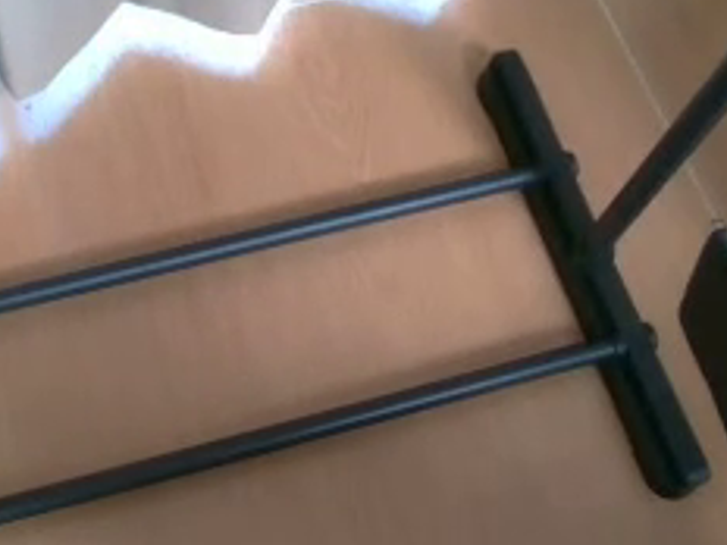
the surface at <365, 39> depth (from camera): 100.7 cm.
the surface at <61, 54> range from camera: 88.9 cm.
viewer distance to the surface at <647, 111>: 101.6 cm.
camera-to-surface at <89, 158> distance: 90.7 cm.
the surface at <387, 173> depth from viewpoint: 94.4 cm.
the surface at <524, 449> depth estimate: 84.7 cm.
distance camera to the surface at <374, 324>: 87.5 cm.
